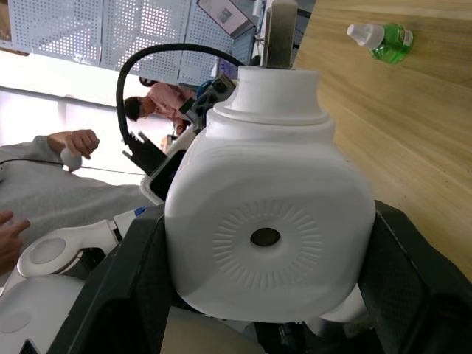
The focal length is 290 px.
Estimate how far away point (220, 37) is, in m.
1.431
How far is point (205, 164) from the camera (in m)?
0.069
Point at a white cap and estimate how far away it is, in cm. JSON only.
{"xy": [367, 35], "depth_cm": 33.4}
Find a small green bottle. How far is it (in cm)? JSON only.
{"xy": [389, 42], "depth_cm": 33.9}
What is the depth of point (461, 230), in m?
0.268
